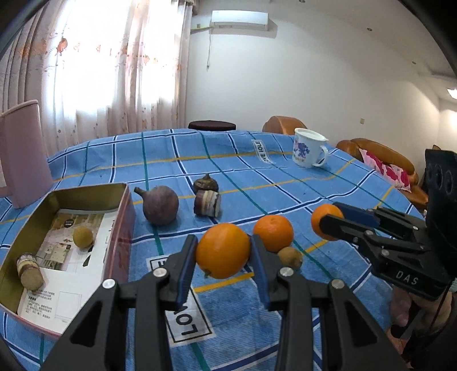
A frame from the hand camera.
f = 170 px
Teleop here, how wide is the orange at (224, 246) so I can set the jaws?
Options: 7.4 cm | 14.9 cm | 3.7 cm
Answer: 3.7 cm
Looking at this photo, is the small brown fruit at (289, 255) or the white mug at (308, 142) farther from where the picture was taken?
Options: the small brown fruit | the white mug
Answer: the white mug
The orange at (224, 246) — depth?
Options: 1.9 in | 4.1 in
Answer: 4.1 in
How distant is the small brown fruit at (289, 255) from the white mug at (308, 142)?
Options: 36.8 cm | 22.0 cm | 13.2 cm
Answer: 36.8 cm
